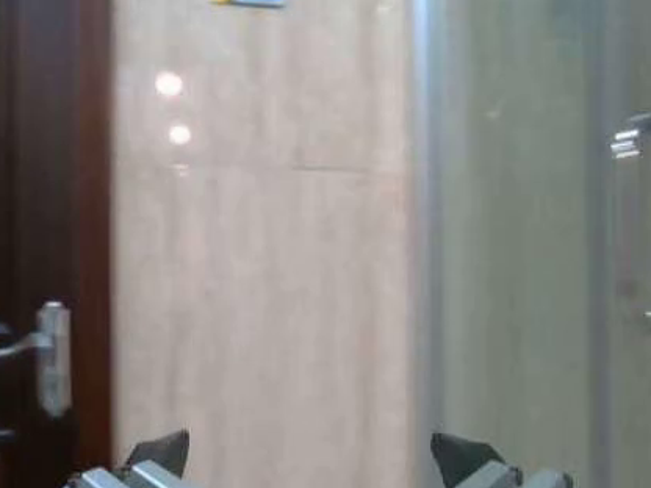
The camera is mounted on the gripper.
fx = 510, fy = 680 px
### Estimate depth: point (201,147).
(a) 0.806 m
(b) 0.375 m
(a) 0.806 m

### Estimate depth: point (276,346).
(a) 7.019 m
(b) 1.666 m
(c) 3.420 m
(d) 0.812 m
(d) 0.812 m

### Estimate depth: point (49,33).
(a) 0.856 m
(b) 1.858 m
(a) 0.856 m

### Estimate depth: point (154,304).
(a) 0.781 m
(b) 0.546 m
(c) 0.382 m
(a) 0.781 m

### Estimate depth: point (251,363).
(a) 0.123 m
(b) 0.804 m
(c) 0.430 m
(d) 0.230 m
(b) 0.804 m

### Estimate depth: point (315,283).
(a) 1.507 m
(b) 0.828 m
(b) 0.828 m

